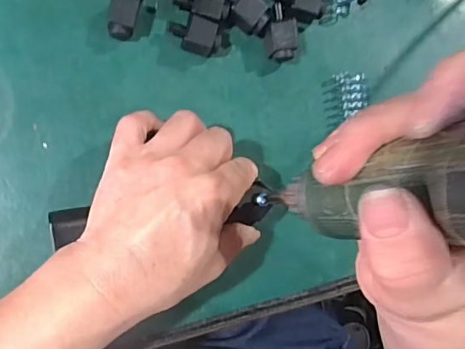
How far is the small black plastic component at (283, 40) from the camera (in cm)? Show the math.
Edge pixels: (282, 20), (282, 62)
Real size: about 3.0 cm
Size in pixels = 62 - 20 = 42 px
Focal length: about 480 px
Depth = focal length * real size / size in pixels = 480 * 3.0 / 42 = 34.3 cm
